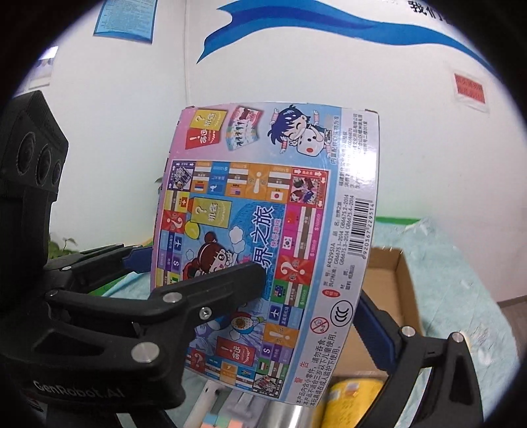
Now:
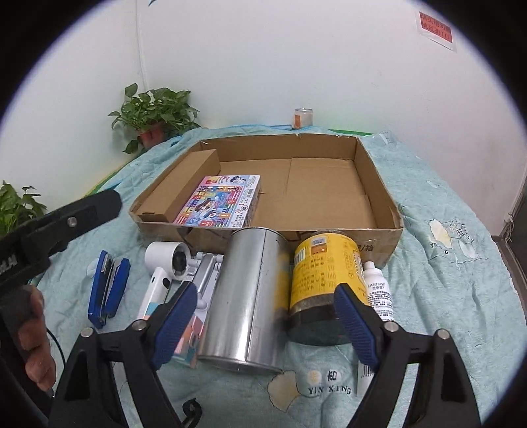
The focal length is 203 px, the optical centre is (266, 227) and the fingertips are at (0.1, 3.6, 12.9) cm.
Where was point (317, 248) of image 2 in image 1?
[350, 393]
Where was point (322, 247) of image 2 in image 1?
[354, 392]
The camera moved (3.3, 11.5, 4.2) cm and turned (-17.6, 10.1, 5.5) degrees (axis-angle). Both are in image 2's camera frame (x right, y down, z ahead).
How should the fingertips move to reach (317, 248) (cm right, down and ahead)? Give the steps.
In image 1: (350, 393)
Lens distortion: too large to triangulate
Estimated depth ≈ 21.0 cm
Right of the camera = (x − centre x) × depth ÷ focal length = (317 − 266) × 21.0 ÷ 203 = 5.3 cm
Down from the camera = (y − centre y) × depth ÷ focal length = (248 − 227) × 21.0 ÷ 203 = 2.2 cm
From the fingertips = (right, down, depth) − fingertips = (5.3, 2.2, 21.0) − (0.1, 3.6, 12.9) = (5.2, -1.4, 8.1) cm
Between the fingers? no
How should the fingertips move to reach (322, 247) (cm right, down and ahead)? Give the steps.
In image 1: (354, 392)
Lens distortion: too large to triangulate
Estimated depth ≈ 20.8 cm
Right of the camera ≈ 5.9 cm
Down from the camera ≈ 2.1 cm
From the fingertips = (right, down, depth) − fingertips = (5.9, 2.1, 20.8) − (0.1, 3.6, 12.9) = (5.8, -1.5, 7.9) cm
Between the fingers? no
